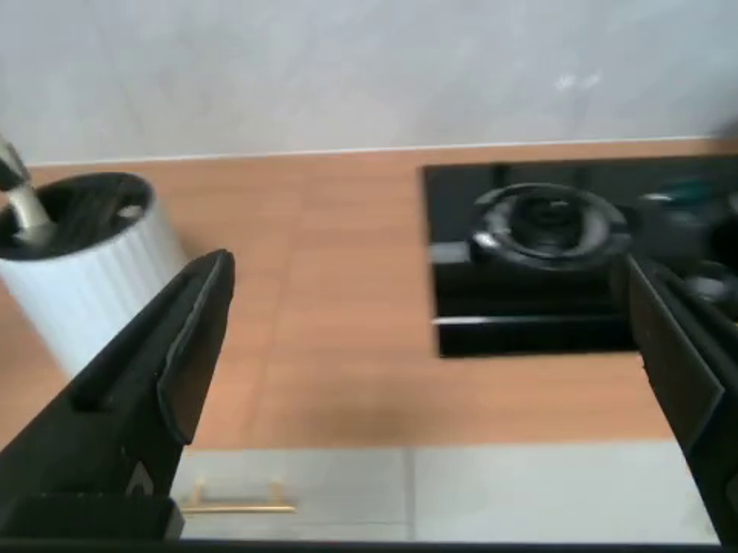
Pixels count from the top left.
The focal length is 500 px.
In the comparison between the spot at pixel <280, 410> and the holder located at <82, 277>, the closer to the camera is the holder located at <82, 277>.
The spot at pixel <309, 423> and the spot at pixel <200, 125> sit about 65.5 cm from each other.
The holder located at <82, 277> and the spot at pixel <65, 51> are 64.0 cm apart.
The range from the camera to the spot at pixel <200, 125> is 93.9 cm.
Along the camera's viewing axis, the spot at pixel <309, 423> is 51.7 cm out.
